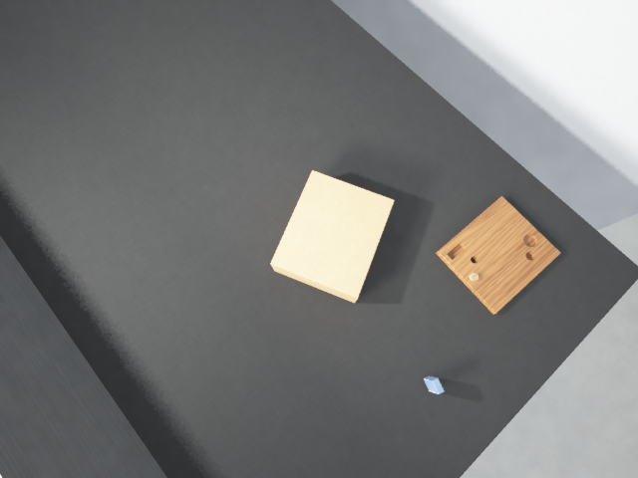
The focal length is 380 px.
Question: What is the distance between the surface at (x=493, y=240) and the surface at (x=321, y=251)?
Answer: 32.3 cm.

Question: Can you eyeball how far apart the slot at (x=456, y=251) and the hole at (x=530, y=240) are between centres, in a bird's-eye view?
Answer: 13.9 cm.

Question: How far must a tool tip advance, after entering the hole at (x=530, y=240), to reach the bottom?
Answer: 0.7 cm.

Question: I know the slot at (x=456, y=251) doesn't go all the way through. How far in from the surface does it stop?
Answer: 1.1 cm.

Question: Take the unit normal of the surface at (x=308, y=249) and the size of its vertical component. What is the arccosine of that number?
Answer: 0 degrees.

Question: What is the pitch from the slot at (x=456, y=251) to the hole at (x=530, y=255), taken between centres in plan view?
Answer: 13.3 cm.

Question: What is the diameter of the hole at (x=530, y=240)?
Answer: 2.5 cm.

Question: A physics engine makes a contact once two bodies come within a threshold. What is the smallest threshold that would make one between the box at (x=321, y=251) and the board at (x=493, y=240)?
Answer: 10.7 cm.

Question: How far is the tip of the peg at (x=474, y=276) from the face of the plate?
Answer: 0.7 cm.

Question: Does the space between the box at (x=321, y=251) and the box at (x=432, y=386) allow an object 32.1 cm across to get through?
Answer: No.

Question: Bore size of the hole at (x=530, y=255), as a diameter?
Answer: 1.7 cm.

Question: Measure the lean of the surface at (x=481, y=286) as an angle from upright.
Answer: 90 degrees.

